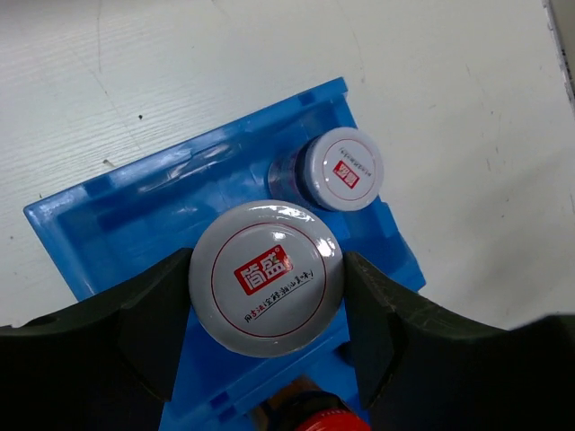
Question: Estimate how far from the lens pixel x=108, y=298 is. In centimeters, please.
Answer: 9.2

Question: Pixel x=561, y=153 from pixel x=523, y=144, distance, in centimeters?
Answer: 7.8

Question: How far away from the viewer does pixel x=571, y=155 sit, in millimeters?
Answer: 495

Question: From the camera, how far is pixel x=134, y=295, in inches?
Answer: 3.7

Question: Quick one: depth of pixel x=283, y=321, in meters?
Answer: 0.132

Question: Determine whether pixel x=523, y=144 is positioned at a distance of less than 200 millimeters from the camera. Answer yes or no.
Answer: No

